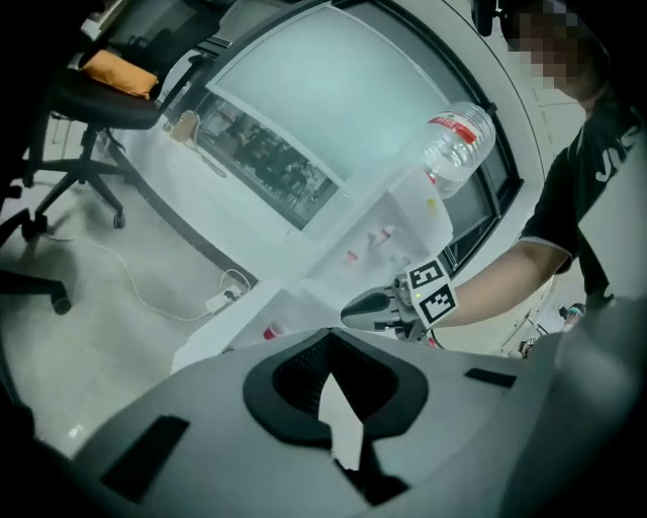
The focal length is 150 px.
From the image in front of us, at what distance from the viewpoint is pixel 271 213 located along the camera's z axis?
2.862 feet

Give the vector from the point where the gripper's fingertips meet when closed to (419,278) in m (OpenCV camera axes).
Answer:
(0.141, -0.021, 0.111)

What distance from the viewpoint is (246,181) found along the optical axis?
2.765ft

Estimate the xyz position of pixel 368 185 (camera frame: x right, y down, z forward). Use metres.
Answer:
(0.105, -0.179, 0.348)

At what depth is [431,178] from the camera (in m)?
0.366

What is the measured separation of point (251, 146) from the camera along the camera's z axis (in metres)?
0.891

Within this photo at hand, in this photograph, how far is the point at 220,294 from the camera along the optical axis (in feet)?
2.049

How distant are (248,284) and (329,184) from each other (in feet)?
2.681

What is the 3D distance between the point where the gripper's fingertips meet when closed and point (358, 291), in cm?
36.1

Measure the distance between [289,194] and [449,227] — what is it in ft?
3.134

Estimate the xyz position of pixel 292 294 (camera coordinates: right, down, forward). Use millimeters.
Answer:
(-86, 96, 389)

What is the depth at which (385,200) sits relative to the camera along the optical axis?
32.0 centimetres

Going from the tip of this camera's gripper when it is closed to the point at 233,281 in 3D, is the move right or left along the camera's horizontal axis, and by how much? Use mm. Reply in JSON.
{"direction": "left", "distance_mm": 494}

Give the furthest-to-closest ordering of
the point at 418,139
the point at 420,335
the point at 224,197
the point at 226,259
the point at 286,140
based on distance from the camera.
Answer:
the point at 286,140
the point at 226,259
the point at 224,197
the point at 418,139
the point at 420,335

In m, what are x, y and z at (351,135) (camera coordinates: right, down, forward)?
(0.170, -0.814, 0.843)

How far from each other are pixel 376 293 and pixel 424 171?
11.86 inches

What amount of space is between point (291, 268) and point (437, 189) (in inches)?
19.82

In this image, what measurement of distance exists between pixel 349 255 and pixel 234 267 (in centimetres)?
65.6

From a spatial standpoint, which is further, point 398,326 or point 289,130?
point 289,130

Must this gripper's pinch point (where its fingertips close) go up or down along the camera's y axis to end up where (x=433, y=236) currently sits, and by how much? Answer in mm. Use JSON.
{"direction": "up", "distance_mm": 115}

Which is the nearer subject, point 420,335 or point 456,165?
point 420,335

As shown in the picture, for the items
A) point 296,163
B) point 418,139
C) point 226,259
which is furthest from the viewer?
point 296,163

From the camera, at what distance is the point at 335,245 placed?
376mm

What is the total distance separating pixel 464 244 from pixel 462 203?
1.354 feet

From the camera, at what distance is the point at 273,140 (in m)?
0.874

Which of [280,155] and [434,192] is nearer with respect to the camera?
[434,192]

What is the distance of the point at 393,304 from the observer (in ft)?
0.801
